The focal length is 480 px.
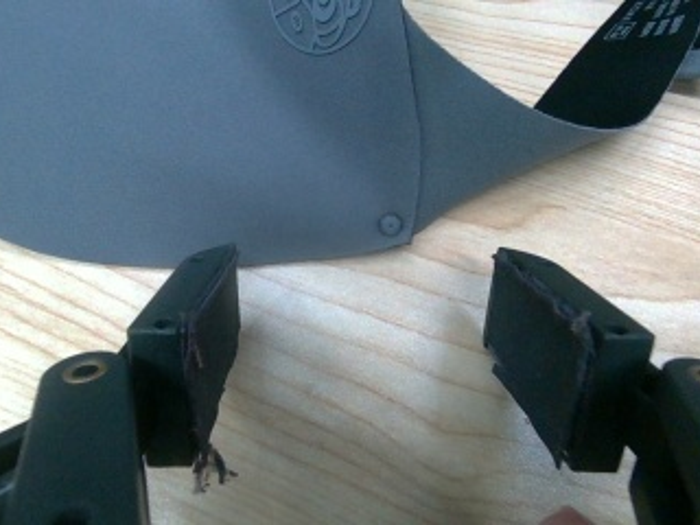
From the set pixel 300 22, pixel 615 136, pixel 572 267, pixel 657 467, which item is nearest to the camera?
pixel 657 467

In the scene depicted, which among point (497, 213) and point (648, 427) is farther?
point (497, 213)

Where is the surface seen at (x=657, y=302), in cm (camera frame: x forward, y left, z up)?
(12.0, -7.4, -1.0)

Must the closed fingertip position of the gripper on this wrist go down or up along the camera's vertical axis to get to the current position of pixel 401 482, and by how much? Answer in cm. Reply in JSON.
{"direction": "down", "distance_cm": 3.8}

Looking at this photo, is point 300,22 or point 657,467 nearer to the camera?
point 657,467

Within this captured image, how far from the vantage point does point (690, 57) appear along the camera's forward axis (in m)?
0.147

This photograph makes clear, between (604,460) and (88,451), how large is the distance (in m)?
0.071

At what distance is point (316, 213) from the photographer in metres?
0.113

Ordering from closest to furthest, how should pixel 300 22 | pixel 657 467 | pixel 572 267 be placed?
pixel 657 467 < pixel 300 22 < pixel 572 267

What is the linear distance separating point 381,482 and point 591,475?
4.3 cm

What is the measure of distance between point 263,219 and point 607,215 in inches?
3.58

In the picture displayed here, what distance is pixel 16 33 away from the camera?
0.334 ft

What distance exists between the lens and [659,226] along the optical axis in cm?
13.0

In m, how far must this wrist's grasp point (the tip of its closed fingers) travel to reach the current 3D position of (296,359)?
0.021

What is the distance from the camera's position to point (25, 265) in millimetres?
114

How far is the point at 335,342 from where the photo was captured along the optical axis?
110 millimetres

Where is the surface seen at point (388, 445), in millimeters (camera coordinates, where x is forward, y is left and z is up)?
(100, -8, -38)

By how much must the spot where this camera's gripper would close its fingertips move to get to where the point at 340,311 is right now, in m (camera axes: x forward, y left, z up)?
(0.001, 0.003, -0.005)

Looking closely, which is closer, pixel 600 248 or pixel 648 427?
pixel 648 427

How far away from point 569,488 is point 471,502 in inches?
0.80

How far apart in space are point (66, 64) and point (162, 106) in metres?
0.024

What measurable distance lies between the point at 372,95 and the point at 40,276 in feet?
0.299

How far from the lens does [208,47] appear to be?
0.338ft

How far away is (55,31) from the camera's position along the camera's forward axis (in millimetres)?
103

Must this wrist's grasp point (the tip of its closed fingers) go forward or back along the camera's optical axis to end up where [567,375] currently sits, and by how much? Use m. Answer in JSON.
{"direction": "back", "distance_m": 0.040}

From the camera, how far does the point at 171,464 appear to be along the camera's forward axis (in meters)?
0.071

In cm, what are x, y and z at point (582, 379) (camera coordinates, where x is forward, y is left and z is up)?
(7.0, -3.3, -1.7)
